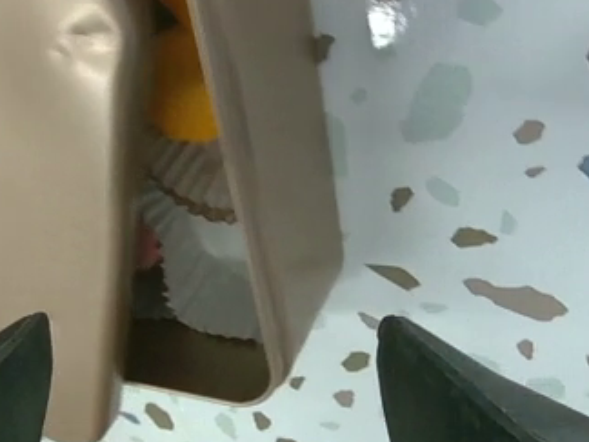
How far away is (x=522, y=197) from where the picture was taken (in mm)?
216

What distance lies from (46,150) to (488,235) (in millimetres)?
134

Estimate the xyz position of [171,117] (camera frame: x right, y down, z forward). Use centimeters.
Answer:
(-3.6, -3.0, 21.0)

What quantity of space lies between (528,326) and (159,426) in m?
0.197

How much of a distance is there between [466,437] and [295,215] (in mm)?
112

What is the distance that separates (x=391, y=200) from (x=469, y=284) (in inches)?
1.51

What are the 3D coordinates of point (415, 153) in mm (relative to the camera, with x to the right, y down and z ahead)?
(36, -20, 220)

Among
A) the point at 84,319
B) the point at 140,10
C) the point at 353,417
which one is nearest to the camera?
the point at 140,10

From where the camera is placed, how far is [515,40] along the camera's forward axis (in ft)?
0.630

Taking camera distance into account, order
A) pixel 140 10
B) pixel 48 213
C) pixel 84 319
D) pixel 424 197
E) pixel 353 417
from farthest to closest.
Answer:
pixel 353 417
pixel 424 197
pixel 84 319
pixel 48 213
pixel 140 10

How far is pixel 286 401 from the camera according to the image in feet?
1.008

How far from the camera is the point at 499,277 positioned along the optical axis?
234mm

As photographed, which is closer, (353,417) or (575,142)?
(575,142)

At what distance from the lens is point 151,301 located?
0.842 ft

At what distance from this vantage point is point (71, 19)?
5.84 inches

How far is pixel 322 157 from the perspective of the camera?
8.78 inches

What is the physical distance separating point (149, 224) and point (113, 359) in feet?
0.155

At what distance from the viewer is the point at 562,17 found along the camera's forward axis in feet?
0.607

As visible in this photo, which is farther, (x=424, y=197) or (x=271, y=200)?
(x=424, y=197)

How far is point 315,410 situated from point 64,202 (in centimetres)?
16.3

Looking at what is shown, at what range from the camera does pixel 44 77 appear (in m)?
0.160

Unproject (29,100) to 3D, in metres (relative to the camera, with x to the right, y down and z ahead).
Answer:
(-0.063, -0.029, 0.165)
